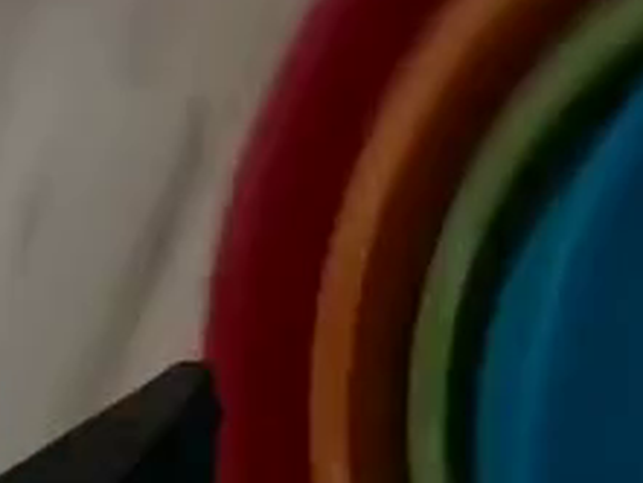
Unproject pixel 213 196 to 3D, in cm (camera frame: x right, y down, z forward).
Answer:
(-3.0, -1.3, 27.2)

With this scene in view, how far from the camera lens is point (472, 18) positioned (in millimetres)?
157

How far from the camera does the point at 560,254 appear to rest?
0.17 metres

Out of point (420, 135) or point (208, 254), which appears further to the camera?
point (208, 254)

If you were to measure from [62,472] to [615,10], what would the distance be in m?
0.13

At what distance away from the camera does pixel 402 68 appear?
0.16 meters

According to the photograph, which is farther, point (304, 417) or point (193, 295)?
point (193, 295)

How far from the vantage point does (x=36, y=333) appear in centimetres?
28.7

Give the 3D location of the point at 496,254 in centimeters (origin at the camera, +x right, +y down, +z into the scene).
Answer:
(3.1, 0.2, 16.7)

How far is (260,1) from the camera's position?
0.878 feet

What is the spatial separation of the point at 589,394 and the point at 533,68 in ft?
0.20

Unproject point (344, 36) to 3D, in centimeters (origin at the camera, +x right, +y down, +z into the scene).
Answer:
(0.4, -3.4, 15.7)

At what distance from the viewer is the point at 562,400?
166mm

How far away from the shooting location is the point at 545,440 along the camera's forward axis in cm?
16.4

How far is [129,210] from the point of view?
27.8 centimetres

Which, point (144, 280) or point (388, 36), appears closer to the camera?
point (388, 36)

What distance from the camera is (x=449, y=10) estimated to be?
0.16m

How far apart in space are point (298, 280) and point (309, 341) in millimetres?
11

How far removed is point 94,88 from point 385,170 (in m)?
0.15
